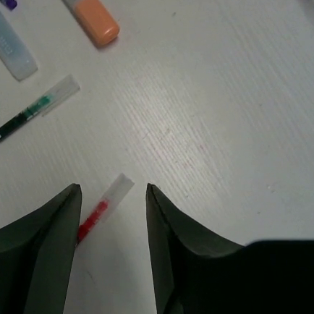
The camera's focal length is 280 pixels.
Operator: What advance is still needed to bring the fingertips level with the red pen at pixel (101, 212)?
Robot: approximately 1.6in
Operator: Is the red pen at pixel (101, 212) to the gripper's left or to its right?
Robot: left
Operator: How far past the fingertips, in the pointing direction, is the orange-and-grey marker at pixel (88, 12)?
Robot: approximately 7.0in
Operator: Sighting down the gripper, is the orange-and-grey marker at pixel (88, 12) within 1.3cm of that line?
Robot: no
